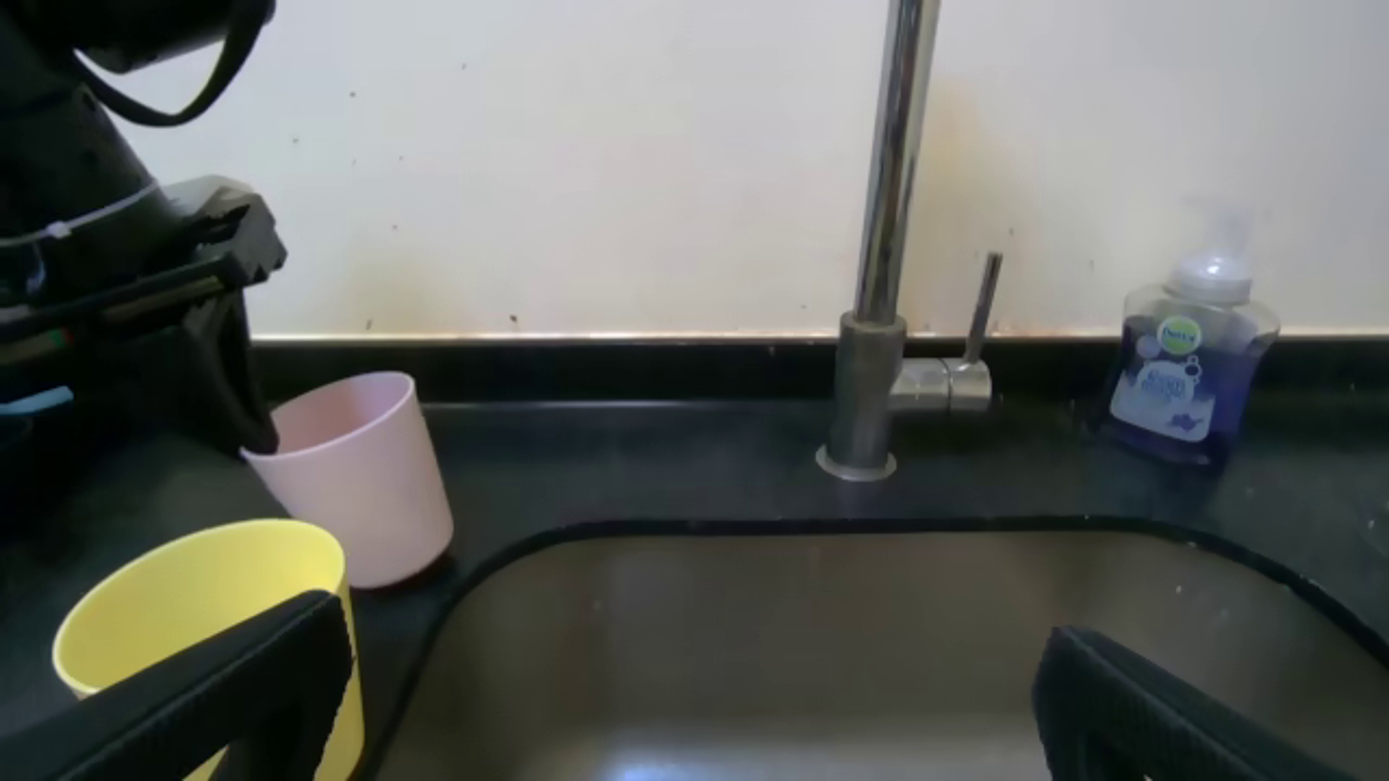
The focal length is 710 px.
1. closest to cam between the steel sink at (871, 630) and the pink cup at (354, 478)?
the pink cup
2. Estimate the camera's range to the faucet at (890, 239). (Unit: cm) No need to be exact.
38 cm
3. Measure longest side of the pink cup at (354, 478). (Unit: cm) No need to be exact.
9 cm
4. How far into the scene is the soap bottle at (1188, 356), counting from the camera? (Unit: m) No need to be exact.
0.43 m
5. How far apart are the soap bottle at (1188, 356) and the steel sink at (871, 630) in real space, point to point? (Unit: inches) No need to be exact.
10 in
